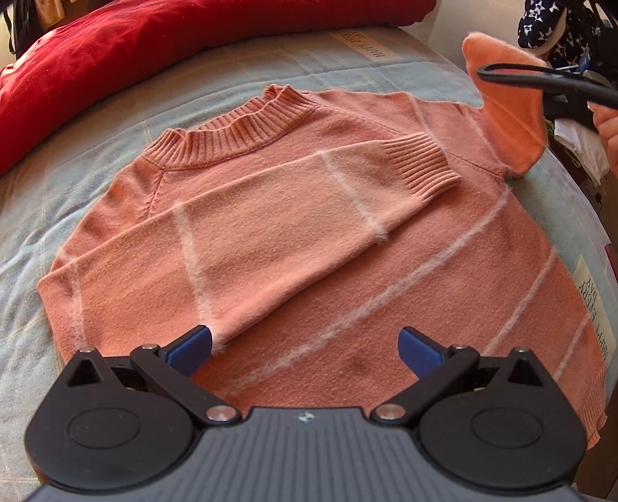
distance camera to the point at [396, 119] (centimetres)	30.9
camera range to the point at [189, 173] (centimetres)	24.8
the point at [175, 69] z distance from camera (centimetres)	34.2
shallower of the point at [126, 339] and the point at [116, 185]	point at [126, 339]
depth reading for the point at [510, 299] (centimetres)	22.0
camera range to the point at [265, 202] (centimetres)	22.7
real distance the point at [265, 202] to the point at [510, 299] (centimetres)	23.9
